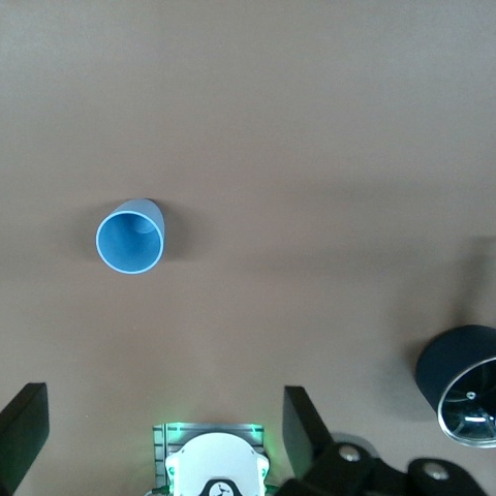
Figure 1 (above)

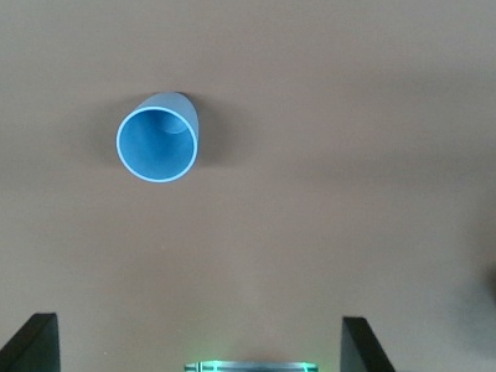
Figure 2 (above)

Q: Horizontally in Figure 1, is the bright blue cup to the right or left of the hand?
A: Left.
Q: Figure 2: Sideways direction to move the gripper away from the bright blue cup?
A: Right.
